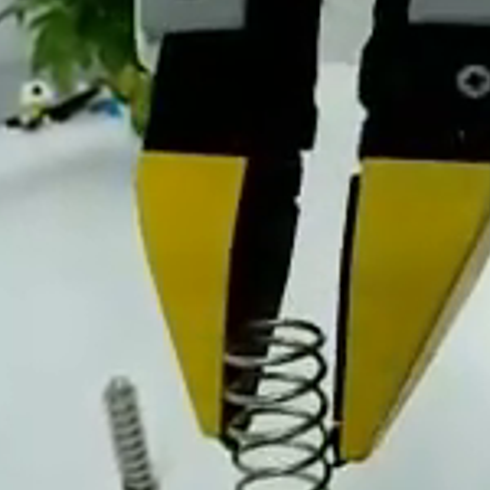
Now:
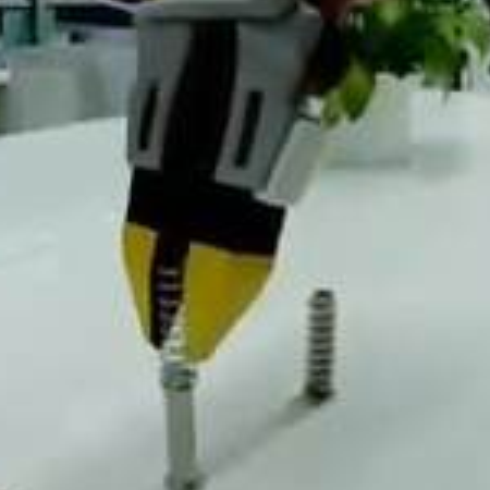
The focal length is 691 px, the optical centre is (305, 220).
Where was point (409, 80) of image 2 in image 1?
hidden
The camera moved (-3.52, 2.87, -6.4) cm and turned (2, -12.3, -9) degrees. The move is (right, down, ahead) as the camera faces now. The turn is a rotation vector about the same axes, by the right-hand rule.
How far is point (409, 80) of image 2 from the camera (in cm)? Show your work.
In image 1: hidden, so can't triangulate
Estimated depth ≈ 96.4 cm
